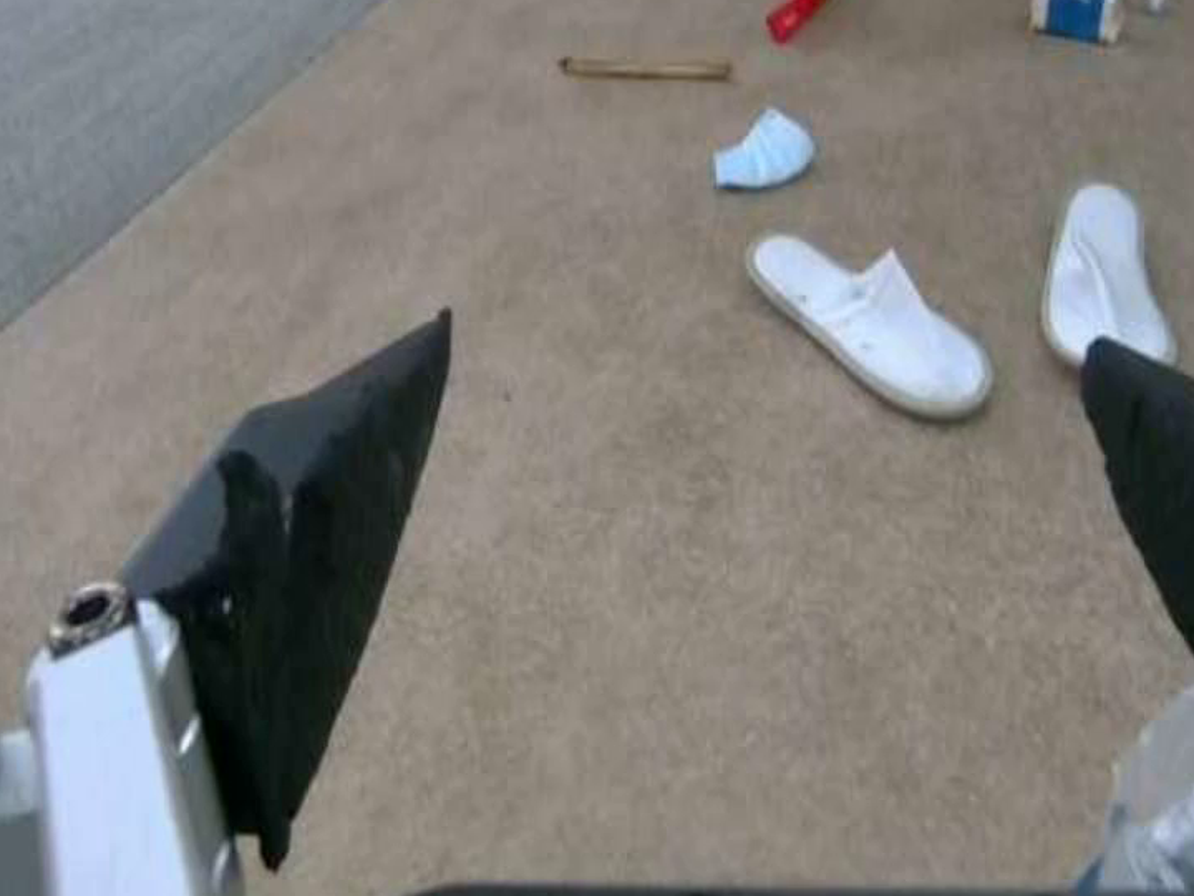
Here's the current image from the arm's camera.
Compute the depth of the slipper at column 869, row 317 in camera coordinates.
about 72.3 centimetres

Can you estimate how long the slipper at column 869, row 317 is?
about 23.9 centimetres

